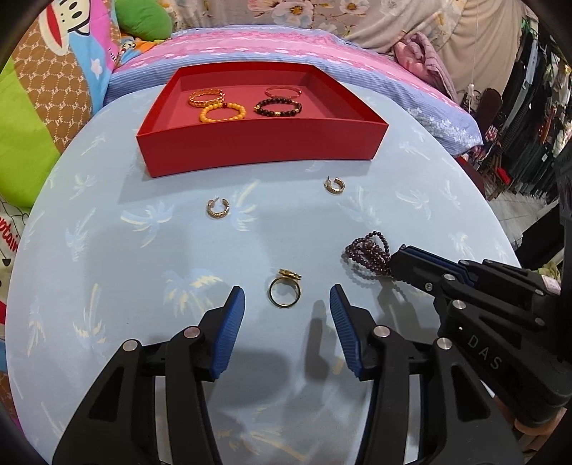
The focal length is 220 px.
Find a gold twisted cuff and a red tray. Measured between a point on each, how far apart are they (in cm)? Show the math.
Gold twisted cuff: pixel (290, 277), depth ≈ 14.1 cm
Red tray: pixel (336, 126), depth ≈ 18.3 cm
Gap in the image plane ≈ 13.4 cm
Depth gap = 18.3 - 14.1 = 4.2 cm
Straight-line distance = √(gap in the image plane² + depth gap²) = √(13.4² + 4.2²) = 14.0 cm
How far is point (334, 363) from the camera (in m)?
0.12
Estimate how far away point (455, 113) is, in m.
0.54
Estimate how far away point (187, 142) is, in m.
0.16
